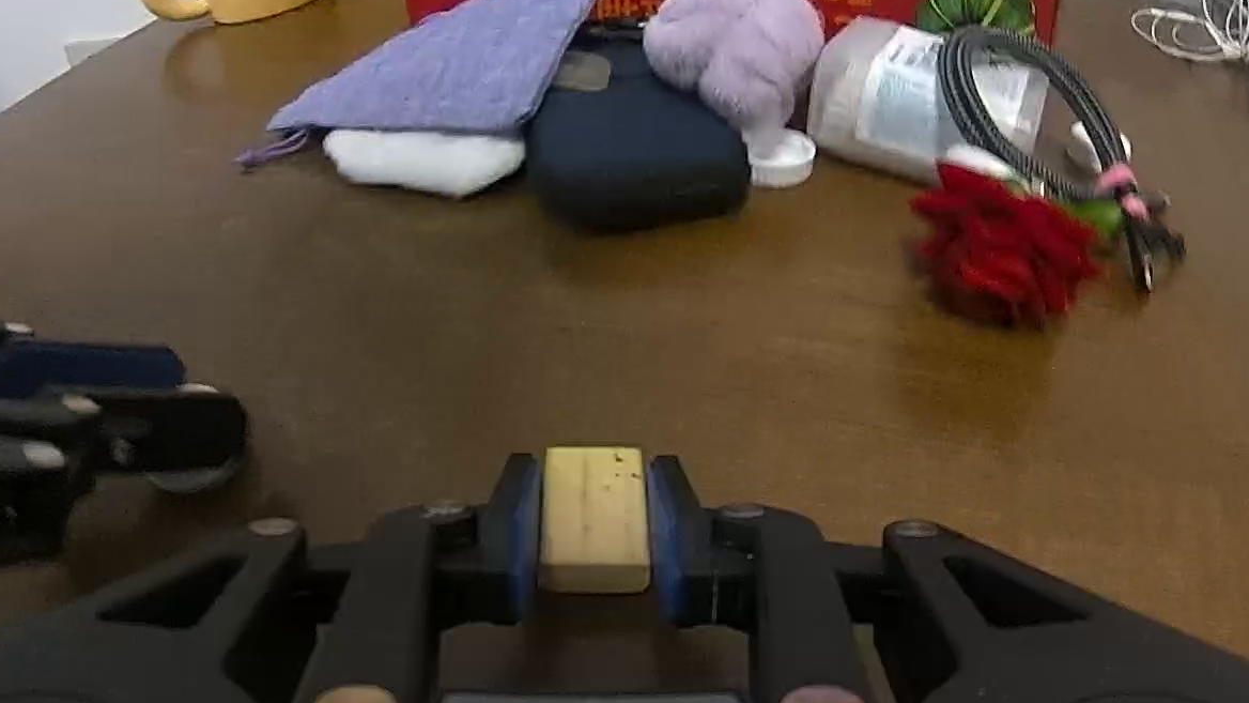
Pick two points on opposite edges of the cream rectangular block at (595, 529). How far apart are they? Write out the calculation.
Real span: about 2.5 cm
Opposite edges: (595, 446), (595, 593)
Apparent span = 593 - 446 = 147 px
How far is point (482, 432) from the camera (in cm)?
19.2
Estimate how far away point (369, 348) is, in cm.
21.9
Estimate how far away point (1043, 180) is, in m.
0.216
